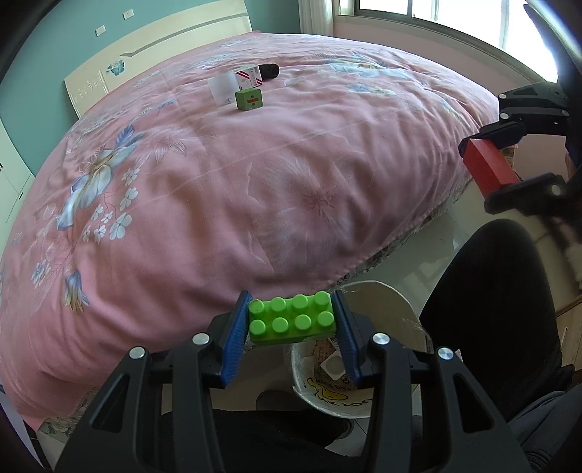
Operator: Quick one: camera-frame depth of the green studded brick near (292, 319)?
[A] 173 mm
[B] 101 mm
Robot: B
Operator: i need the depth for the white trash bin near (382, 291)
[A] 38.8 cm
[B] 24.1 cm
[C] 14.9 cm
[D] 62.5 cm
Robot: A
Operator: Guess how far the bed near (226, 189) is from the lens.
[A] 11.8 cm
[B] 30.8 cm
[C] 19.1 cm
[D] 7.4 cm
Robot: C
